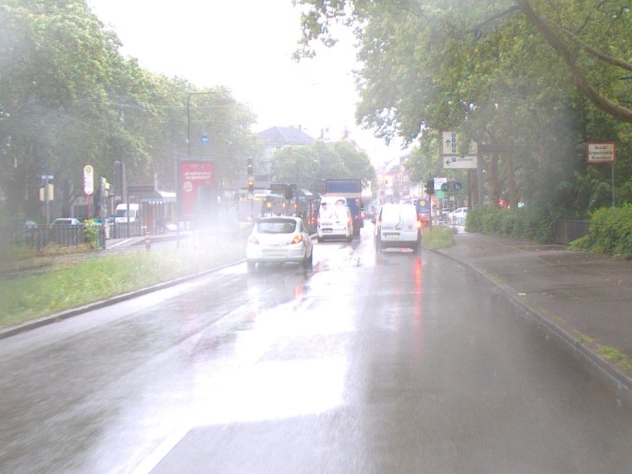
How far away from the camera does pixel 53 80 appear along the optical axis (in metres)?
65.5

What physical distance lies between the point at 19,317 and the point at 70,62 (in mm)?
53903

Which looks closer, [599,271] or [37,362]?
[37,362]

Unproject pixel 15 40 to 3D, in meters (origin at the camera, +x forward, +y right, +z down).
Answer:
(63.89, -16.96, -10.69)

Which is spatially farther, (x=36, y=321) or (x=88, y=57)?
(x=88, y=57)

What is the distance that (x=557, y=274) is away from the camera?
24581mm

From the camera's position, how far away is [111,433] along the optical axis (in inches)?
315

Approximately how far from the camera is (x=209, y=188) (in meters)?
36.5

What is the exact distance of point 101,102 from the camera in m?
79.9

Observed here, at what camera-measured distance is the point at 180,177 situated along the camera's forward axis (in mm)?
35947

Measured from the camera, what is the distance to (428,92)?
46.6 m

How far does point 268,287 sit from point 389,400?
21955mm

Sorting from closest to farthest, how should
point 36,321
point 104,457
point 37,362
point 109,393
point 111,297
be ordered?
point 104,457, point 109,393, point 37,362, point 36,321, point 111,297

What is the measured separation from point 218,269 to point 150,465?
22.9m

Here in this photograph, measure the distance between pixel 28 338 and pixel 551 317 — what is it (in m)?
7.08

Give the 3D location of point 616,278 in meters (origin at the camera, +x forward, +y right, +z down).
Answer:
(24.19, 6.83, 0.92)

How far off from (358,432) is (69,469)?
203 cm

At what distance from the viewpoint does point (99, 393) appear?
9885mm

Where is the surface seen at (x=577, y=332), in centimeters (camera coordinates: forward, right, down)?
(1360, 332, 117)

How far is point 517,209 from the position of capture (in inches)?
2075

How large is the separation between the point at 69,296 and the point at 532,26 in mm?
21557

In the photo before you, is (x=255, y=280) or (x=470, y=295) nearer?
(x=255, y=280)

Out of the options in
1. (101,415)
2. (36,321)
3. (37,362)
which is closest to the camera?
(101,415)
